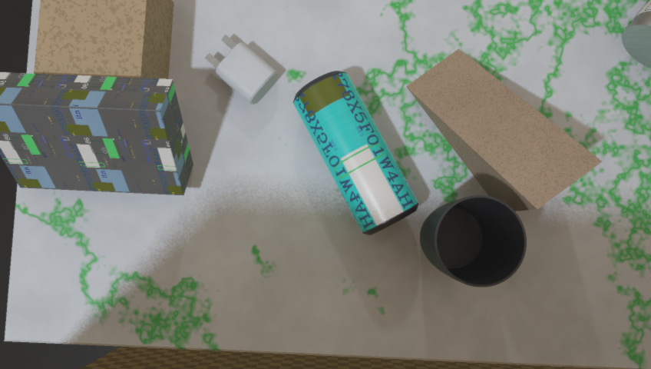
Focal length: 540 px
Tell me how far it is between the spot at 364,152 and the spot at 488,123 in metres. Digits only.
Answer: 0.11
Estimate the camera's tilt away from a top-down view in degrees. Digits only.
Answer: 5
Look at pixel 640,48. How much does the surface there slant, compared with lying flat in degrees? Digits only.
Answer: 90
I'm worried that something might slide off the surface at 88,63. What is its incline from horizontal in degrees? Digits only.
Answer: 0
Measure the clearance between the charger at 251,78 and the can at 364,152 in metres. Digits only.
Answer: 0.03
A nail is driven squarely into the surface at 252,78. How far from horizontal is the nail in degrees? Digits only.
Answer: 90
